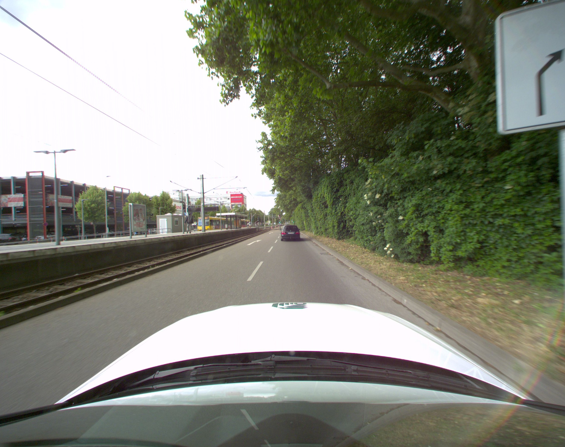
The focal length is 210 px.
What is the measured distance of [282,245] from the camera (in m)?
15.6

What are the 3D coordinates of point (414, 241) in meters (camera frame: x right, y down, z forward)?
(3.94, 0.54, 6.26)

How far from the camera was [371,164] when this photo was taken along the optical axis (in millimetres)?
5746

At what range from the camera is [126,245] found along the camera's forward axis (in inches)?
411

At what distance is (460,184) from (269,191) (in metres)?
30.2

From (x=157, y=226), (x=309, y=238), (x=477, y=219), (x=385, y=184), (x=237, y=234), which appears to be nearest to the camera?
(x=477, y=219)

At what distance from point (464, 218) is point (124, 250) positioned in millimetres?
14003

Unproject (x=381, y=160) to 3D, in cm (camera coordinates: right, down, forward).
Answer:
(250, -158, 528)

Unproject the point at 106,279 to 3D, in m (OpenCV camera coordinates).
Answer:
(-5.46, 1.70, 6.68)

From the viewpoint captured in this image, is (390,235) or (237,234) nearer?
(390,235)

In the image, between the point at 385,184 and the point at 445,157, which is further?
the point at 385,184

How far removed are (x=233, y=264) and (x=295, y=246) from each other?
21.4 ft

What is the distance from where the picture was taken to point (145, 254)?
12669 mm

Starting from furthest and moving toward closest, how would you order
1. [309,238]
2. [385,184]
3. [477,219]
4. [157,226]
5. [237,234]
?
[237,234] > [157,226] > [309,238] > [385,184] > [477,219]

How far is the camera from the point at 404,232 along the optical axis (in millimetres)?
6605

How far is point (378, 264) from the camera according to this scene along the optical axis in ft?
22.1

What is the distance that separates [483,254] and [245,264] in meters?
7.08

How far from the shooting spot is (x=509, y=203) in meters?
4.61

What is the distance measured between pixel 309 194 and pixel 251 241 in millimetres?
7389

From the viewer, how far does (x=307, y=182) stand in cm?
2098

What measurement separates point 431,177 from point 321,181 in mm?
10665

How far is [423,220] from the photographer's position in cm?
581

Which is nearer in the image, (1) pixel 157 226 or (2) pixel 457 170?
(2) pixel 457 170
